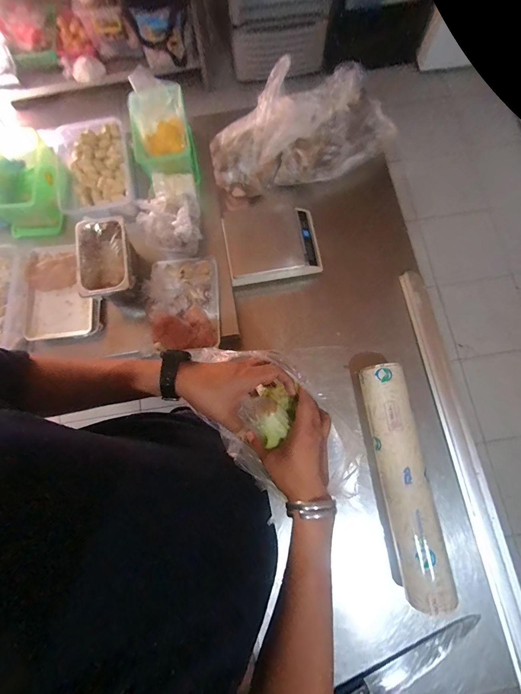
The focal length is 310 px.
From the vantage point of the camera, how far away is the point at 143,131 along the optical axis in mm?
758

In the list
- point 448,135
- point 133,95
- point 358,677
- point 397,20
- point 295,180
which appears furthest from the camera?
point 448,135

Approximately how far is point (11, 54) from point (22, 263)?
1678mm

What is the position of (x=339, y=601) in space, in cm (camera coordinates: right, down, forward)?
(18.1, 58.4, 70.7)

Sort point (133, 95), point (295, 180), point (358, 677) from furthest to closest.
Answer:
point (295, 180)
point (133, 95)
point (358, 677)

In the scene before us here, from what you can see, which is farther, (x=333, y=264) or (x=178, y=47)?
(x=178, y=47)

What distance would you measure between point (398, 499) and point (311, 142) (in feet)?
2.895

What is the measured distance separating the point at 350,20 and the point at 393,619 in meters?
2.493

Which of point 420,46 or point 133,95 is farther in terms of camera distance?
point 420,46

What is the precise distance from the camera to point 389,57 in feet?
5.728

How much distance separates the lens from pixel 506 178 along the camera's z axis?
1.772 metres

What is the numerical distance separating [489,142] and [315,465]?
2300mm

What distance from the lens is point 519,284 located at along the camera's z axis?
168.7 cm

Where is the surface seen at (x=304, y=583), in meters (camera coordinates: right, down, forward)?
(0.050, 0.269, 0.350)

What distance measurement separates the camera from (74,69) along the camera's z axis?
5.422 ft

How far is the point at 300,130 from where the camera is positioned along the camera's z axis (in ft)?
2.477

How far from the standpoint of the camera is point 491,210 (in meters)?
1.833

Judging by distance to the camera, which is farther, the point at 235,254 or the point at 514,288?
the point at 514,288

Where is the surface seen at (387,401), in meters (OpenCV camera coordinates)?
(0.267, 0.116, 0.649)

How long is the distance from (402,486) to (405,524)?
71mm

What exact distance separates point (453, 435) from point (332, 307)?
0.403 m

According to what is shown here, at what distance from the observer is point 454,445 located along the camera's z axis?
685mm

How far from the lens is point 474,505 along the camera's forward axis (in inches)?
26.39
